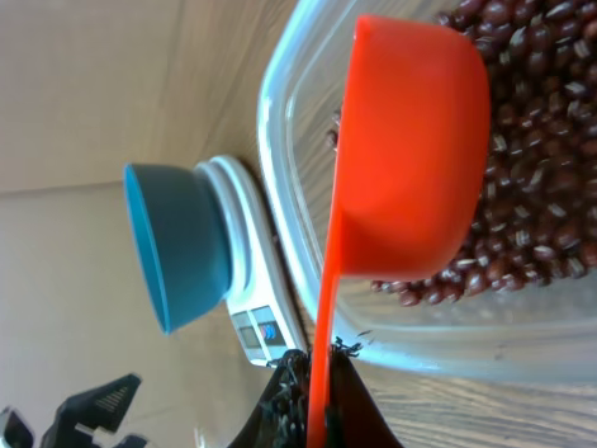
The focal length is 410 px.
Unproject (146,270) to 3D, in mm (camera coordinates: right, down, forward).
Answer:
(-169, 52, 472)

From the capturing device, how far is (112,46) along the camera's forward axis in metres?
0.567

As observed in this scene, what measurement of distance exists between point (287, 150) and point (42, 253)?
1.088m

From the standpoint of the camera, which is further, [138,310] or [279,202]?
[138,310]

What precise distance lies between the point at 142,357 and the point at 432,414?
1050 millimetres

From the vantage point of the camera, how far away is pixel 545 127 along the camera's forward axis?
11.7cm

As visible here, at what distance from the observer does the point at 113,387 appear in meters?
0.477

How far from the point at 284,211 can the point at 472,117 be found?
0.308ft

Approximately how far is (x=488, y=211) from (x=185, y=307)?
287 mm

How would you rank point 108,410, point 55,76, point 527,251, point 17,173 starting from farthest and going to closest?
1. point 17,173
2. point 55,76
3. point 108,410
4. point 527,251

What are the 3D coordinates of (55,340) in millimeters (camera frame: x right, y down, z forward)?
(-599, 288, 1054)

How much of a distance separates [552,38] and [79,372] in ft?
3.983

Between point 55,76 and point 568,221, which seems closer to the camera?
point 568,221

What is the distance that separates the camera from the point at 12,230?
103.5 cm

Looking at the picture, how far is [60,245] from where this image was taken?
107.2 centimetres

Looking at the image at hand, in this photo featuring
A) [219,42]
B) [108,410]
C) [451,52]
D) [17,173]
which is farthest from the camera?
[17,173]

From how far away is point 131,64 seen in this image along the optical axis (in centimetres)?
61.4

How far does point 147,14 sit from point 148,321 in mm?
840

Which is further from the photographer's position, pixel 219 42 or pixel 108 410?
pixel 108 410

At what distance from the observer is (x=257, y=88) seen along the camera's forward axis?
1.162 ft

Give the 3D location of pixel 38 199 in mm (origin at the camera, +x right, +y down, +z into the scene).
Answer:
(-642, -60, 1059)

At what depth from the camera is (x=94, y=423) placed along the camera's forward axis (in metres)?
0.475

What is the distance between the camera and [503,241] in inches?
4.94
